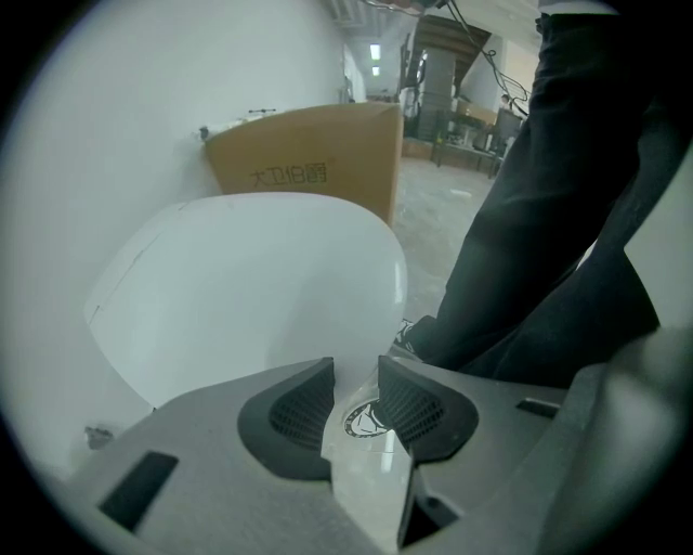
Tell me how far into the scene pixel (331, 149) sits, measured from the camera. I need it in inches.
18.9
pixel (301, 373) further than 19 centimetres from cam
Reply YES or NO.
NO
